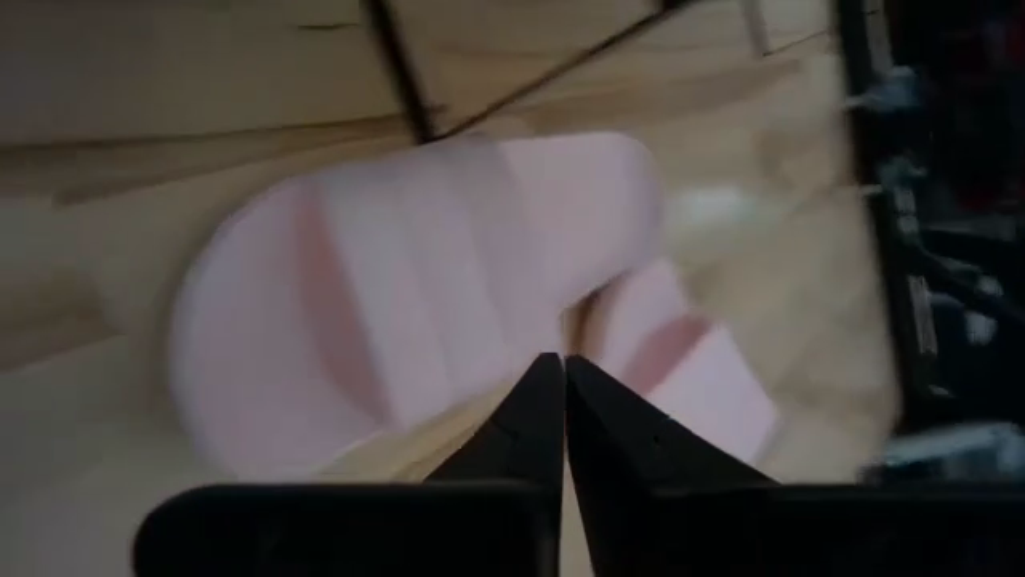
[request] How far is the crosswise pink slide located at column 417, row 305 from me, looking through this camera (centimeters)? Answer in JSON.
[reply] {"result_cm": 18.2}
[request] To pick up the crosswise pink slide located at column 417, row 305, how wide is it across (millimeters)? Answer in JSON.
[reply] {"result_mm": 97}
